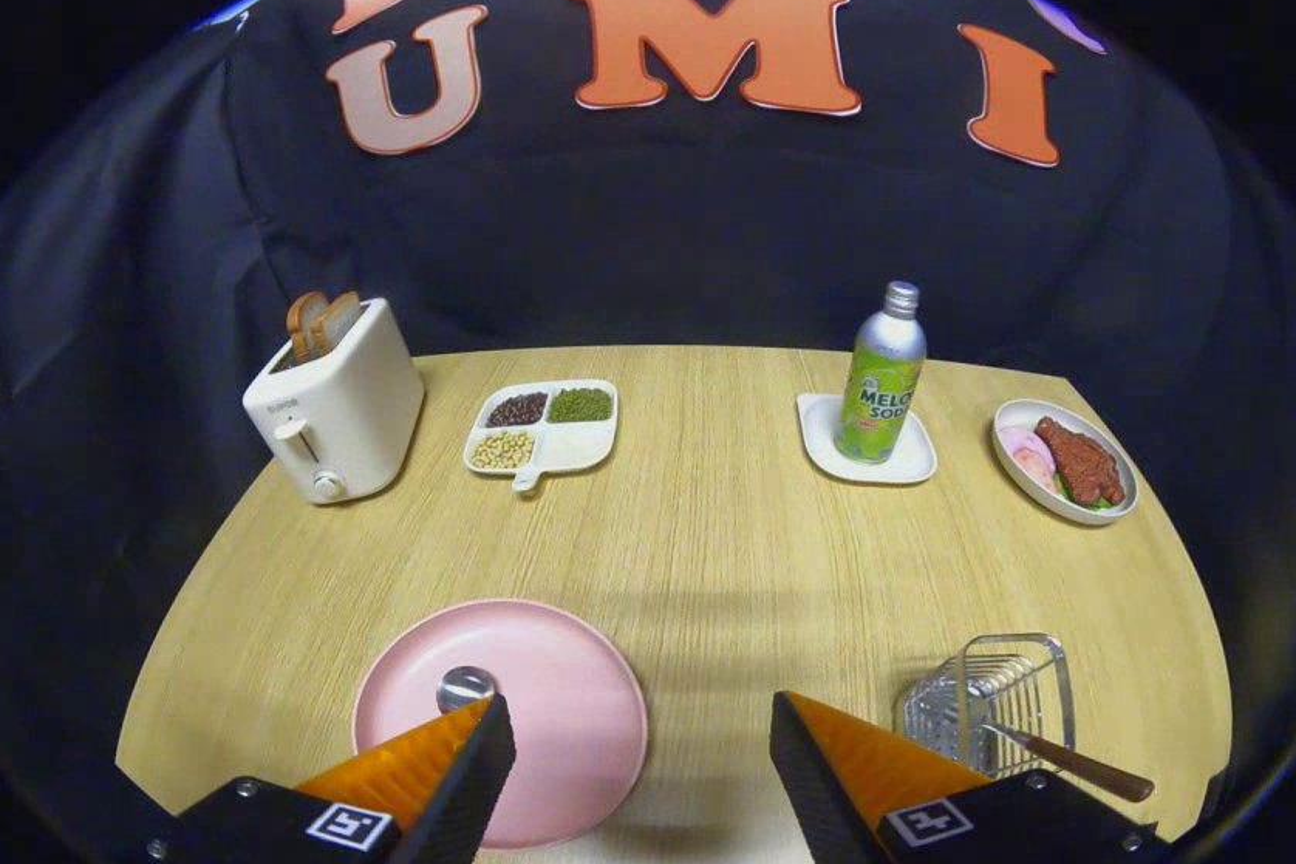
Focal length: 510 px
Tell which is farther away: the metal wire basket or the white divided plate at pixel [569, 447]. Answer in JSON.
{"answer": "white divided plate"}
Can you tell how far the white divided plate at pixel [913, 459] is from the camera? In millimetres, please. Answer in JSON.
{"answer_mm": 450}
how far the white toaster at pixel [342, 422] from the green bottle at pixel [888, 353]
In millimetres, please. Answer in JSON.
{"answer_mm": 479}
